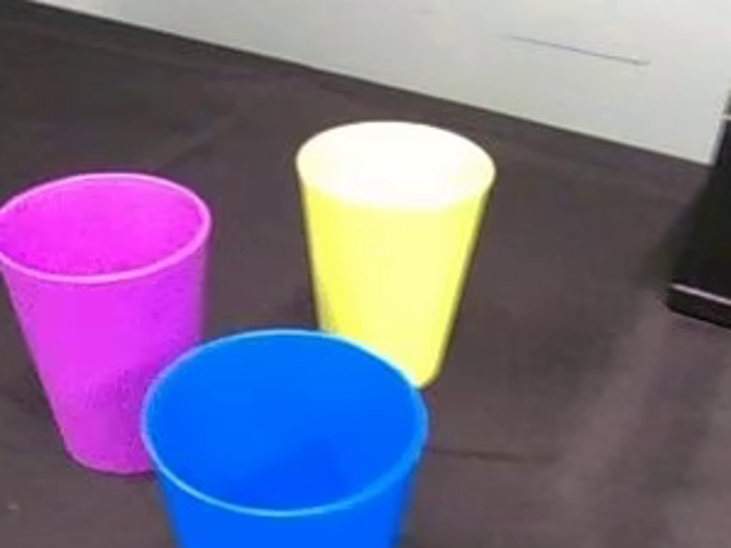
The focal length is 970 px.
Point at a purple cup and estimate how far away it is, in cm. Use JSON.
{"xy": [99, 307], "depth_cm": 26.5}
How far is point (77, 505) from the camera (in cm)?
30.7
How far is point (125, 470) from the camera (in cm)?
31.7
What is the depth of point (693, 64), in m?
0.731
